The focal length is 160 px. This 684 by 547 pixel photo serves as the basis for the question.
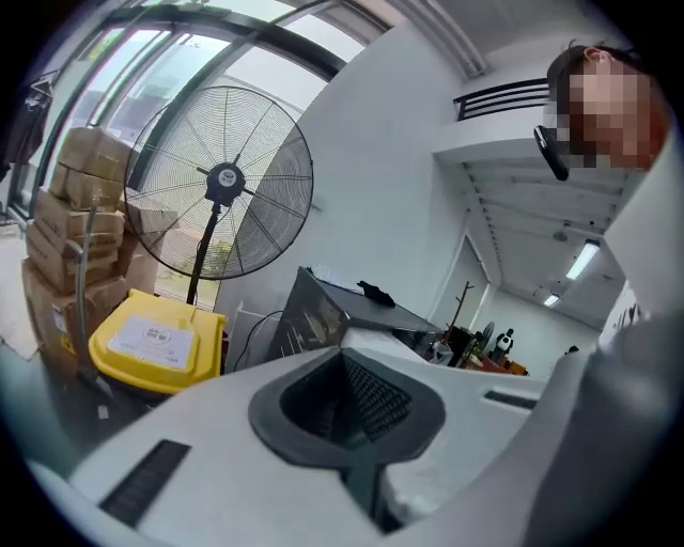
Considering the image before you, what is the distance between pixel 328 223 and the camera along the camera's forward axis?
1.054 meters

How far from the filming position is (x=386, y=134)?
1.060 metres

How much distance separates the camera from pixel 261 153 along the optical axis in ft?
1.745

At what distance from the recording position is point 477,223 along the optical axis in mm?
2248

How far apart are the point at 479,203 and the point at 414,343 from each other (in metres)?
2.821

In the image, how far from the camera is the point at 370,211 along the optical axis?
3.884 ft

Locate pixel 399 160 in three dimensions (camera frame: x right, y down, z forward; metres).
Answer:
(0.493, -0.970, 1.186)

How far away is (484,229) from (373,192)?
2766 mm

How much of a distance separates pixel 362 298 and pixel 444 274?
6.283ft

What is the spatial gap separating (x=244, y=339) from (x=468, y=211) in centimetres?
306.6

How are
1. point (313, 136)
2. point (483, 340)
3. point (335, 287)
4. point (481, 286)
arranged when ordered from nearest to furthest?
point (335, 287), point (313, 136), point (483, 340), point (481, 286)

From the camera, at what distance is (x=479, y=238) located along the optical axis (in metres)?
2.459

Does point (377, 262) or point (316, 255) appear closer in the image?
point (316, 255)

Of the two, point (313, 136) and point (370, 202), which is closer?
point (313, 136)

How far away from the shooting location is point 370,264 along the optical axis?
1310mm

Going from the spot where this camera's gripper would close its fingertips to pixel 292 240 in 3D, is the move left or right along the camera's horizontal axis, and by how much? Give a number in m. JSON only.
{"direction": "left", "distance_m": 0.245}

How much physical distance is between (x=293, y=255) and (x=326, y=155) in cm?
69.9

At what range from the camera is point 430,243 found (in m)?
1.668

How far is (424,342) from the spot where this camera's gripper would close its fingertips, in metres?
0.584

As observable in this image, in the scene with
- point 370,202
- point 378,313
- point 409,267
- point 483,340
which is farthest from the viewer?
point 483,340

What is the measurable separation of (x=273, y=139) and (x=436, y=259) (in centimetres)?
198.7

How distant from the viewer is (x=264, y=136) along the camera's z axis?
50.3cm

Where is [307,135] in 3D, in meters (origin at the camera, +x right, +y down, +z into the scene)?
(-0.219, -0.870, 0.823)

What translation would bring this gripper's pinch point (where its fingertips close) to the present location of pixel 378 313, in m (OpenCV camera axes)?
(0.118, 0.087, 0.425)

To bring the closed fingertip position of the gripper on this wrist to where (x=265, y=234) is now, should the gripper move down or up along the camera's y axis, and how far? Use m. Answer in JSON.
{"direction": "up", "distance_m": 0.224}

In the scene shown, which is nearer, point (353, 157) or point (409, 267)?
point (353, 157)

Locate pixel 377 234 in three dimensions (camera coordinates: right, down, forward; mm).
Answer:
(290, -311, 1272)
